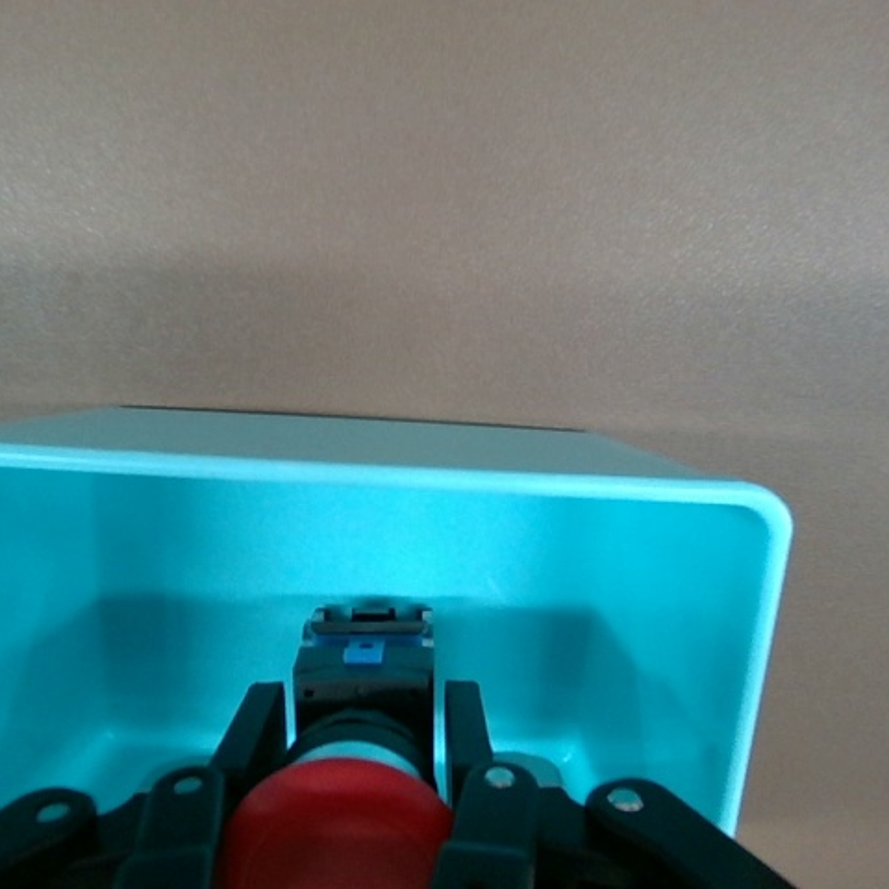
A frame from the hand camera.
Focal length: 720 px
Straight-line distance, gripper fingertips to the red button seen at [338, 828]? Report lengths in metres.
0.057
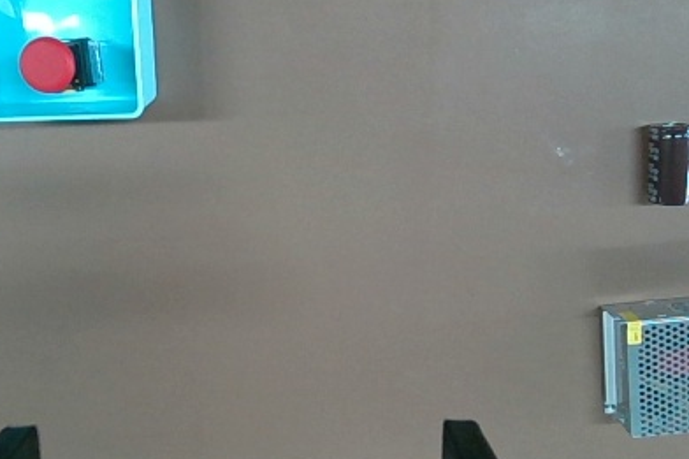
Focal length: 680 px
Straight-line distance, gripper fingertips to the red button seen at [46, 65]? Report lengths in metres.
0.372
